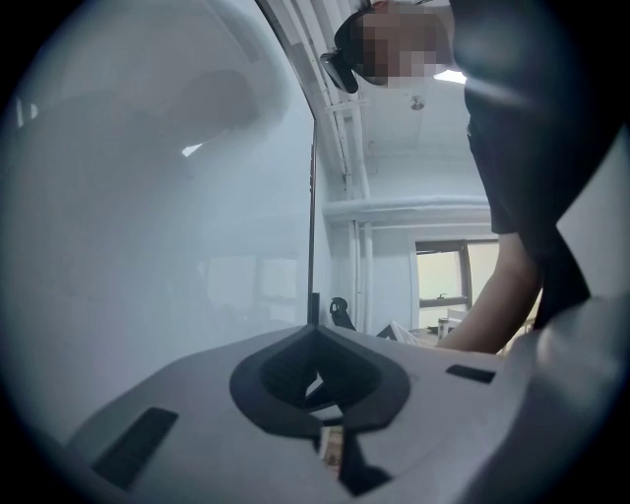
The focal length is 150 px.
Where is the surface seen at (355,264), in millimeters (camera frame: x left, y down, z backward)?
(-507, 143, -1832)

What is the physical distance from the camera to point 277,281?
0.21m

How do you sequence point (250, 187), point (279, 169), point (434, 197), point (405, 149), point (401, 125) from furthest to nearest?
point (405, 149), point (401, 125), point (434, 197), point (279, 169), point (250, 187)

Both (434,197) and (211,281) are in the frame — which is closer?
(211,281)

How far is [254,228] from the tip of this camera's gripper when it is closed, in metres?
0.13

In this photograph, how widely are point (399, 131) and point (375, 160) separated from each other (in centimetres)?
62.9

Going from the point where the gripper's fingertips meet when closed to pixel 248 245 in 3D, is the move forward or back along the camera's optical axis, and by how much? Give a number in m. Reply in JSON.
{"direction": "forward", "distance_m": 0.052}

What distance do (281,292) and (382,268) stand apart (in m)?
1.91

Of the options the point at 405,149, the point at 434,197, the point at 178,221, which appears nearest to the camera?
the point at 178,221

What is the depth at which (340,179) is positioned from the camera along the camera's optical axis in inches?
86.78

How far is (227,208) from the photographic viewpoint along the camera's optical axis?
133mm

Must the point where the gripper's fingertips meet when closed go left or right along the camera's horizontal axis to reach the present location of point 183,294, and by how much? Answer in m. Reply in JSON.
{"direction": "left", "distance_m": 0.108}

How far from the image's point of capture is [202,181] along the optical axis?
4.04 inches

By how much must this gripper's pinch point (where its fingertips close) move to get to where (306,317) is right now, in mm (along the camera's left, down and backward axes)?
(26, 79, -180)

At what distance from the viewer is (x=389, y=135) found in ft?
6.13

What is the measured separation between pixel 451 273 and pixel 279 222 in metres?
2.67

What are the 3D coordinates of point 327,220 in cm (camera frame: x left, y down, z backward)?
(-15.4, -42.3, -192.8)

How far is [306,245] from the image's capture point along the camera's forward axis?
1.016ft

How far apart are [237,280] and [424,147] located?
10.504 feet

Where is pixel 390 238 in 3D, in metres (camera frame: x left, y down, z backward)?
(-1.035, -0.199, -1.929)

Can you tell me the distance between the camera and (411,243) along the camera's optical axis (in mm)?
1845

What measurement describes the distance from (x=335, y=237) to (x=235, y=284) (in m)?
2.06

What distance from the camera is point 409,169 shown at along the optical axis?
6.219ft

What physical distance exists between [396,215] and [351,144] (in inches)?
46.36

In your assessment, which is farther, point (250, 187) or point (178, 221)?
point (250, 187)

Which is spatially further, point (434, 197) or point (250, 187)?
point (434, 197)

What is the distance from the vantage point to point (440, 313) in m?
1.70
